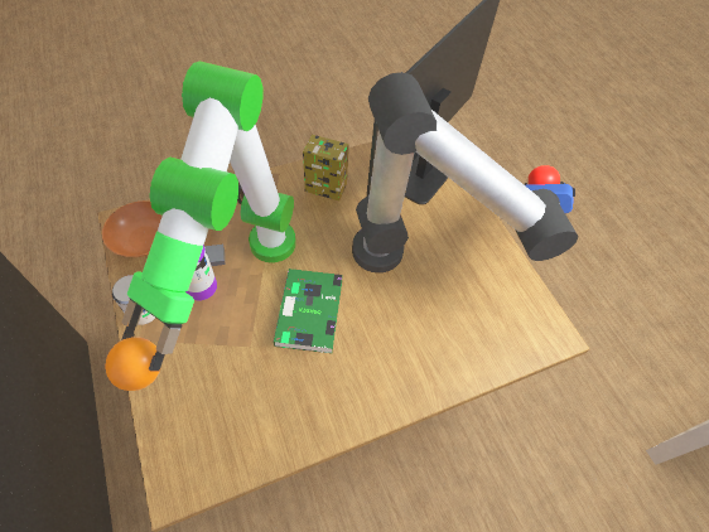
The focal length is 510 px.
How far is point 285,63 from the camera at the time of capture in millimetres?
2731

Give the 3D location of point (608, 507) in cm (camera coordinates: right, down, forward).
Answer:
(80.3, 76.3, 162.4)

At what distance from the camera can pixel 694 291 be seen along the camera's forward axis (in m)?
2.070

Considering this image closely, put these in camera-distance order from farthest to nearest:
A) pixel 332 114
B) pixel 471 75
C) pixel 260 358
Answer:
1. pixel 332 114
2. pixel 471 75
3. pixel 260 358

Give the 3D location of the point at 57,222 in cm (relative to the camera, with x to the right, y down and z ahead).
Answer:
(-123.4, -18.1, 210.7)

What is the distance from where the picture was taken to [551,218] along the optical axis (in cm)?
98.3

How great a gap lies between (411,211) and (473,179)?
447 millimetres

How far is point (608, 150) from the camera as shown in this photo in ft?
8.155

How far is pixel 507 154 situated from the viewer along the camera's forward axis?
8.004 ft

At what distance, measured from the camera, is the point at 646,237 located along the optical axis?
7.243 feet

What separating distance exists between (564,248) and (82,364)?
1542 millimetres

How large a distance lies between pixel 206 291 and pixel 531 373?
775mm

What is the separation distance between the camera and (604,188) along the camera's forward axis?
2.351 meters

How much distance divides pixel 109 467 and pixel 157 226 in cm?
83.8

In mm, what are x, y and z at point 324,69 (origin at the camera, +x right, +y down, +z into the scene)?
(-160, -1058, 2717)

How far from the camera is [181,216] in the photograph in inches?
28.82

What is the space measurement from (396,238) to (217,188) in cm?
55.3

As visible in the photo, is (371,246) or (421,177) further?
(421,177)

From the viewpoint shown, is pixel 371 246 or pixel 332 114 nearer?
pixel 371 246

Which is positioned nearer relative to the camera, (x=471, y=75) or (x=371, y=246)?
(x=371, y=246)

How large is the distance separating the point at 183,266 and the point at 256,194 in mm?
343

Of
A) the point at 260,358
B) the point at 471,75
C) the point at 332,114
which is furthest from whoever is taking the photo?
the point at 332,114

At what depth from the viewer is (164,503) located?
0.984 metres
